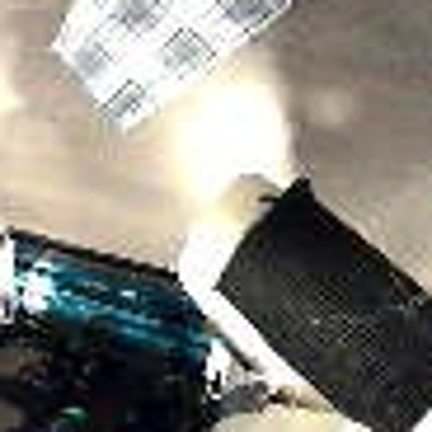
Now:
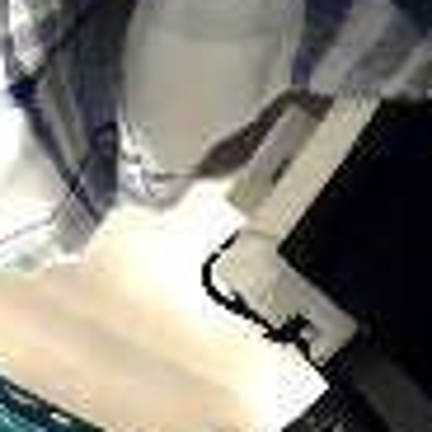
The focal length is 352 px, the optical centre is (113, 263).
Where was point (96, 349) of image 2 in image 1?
[153, 205]
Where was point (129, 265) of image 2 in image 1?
[168, 138]
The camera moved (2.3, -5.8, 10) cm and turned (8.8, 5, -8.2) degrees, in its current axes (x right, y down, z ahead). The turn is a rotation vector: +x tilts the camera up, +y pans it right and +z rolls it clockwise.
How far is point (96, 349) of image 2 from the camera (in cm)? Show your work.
Match in image 1: (153, 205)
Lens distortion: small
Without the rotation = (153, 205) rotated by (-8.8, -5, 8.2) degrees = (126, 264)
Disparity in y = 264 - 349 = -85 px
Pixels from centre = 264 - 263 = 1 px
Depth = (focal length × move down - pixels from centre × move ahead) / disparity = (352 × (-5.8) - 1 × 10) / (-85) = (-2041.6 - 10) / (-85) = -2051.6 / (-85) = 24.1 cm
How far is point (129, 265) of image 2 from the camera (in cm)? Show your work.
Match in image 1: (168, 138)
Lens distortion: too large to triangulate
Depth ≈ 21.7 cm
